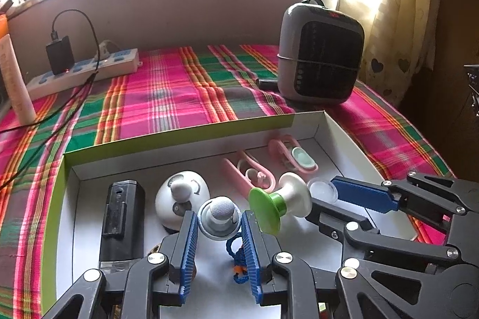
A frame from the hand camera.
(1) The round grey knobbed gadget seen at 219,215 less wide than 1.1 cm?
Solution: No.
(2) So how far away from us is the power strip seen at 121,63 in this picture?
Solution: The power strip seen at 121,63 is at a depth of 30.7 cm.
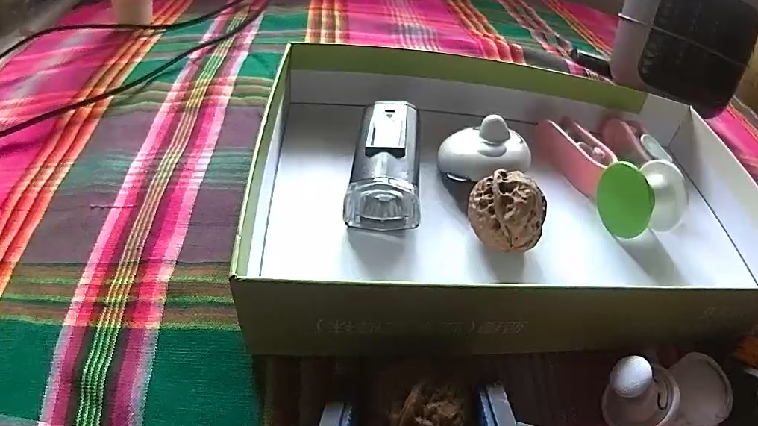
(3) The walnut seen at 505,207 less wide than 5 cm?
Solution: Yes.
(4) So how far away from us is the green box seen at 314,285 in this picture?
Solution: The green box seen at 314,285 is at a depth of 10.6 cm.
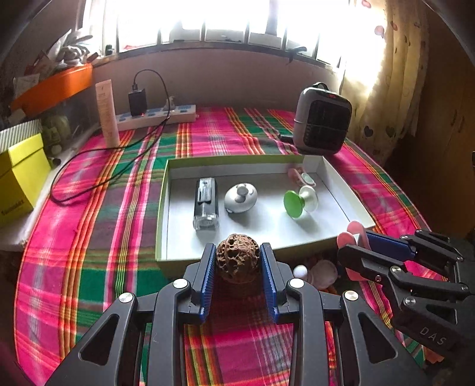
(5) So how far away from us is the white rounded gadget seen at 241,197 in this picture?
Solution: The white rounded gadget seen at 241,197 is at a depth of 20.6 cm.
